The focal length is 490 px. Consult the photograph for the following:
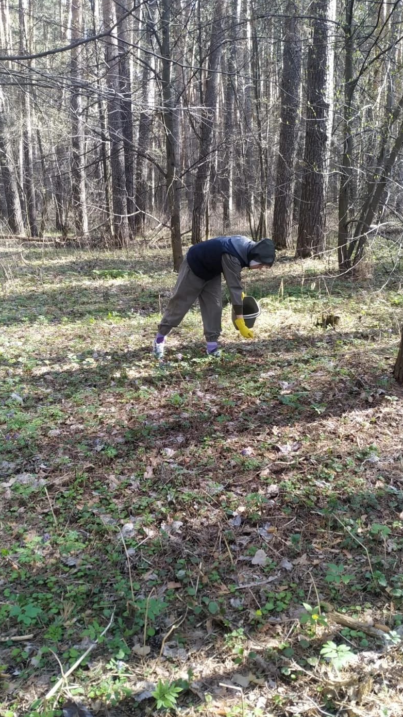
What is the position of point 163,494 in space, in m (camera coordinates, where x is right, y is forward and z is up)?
(-0.29, 3.68, -1.03)

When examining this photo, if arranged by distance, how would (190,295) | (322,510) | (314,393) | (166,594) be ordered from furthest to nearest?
(190,295) → (314,393) → (322,510) → (166,594)

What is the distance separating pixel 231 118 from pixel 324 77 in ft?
30.7

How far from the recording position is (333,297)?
28.9 ft

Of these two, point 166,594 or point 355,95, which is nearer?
point 166,594

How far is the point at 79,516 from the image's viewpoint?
3.49 meters

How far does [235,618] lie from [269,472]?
136cm

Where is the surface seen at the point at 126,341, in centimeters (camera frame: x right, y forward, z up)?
(-107, 702, 24)

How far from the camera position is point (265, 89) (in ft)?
61.8

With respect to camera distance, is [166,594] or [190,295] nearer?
[166,594]

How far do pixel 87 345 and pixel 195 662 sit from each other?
5044 millimetres

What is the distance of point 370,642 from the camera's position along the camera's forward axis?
8.22 feet

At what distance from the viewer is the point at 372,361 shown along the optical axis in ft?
18.8

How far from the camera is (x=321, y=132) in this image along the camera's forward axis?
10.7m

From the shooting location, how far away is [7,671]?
2.39 m

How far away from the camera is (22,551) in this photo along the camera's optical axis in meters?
3.16

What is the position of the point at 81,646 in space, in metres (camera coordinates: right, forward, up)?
(-0.62, 2.50, -1.50)

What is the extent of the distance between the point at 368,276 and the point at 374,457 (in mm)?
6704

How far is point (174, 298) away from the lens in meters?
6.18

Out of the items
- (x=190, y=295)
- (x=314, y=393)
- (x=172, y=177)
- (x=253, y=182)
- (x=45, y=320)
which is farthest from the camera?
(x=253, y=182)

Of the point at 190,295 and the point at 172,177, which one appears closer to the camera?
the point at 190,295

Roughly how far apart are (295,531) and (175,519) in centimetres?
83

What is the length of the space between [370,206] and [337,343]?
3.54 m
